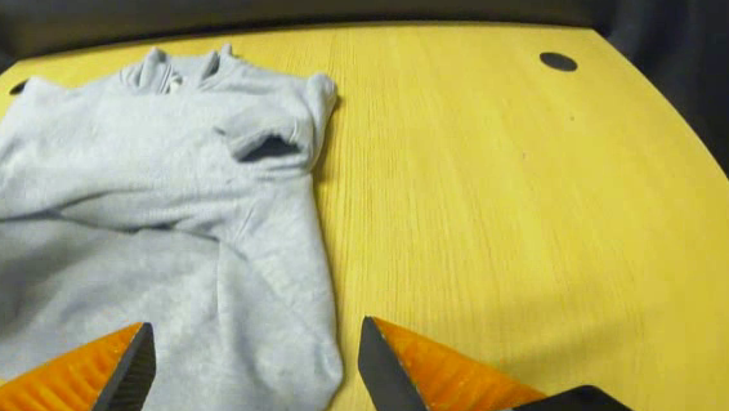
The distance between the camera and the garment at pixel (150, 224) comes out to 278 mm.
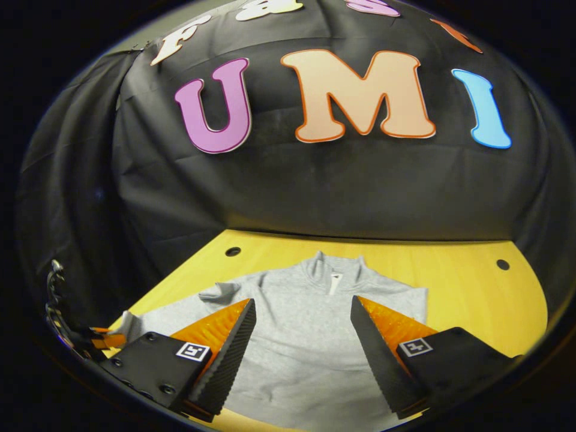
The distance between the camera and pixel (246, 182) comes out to 571 mm.
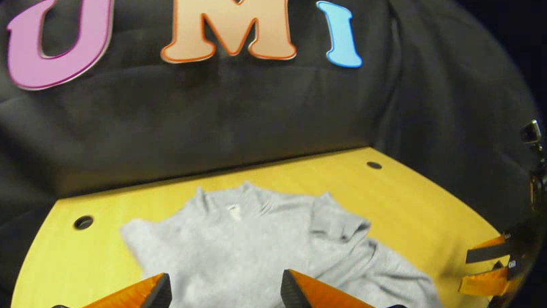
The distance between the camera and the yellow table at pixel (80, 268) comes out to 194 mm.
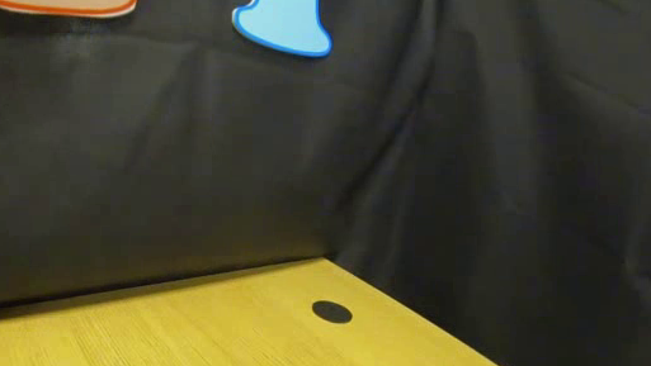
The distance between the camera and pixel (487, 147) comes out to 652 mm.
